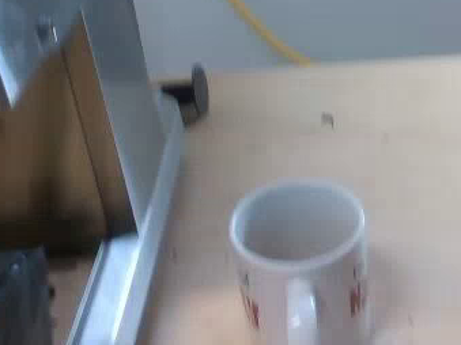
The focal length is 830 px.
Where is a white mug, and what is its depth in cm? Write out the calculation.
Location: (298, 231)
Endpoints: (242, 297), (367, 289)
Size in pixels = √((367 - 242)² + (297 - 289)²) = 125 px
Physical size ≈ 7.5 cm
Depth = focal length × physical size / size in pixels = 830 × 7.5 / 125 = 49.8 cm
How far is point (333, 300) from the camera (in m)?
0.48
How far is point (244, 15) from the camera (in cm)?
134.9
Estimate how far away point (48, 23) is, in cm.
44.4
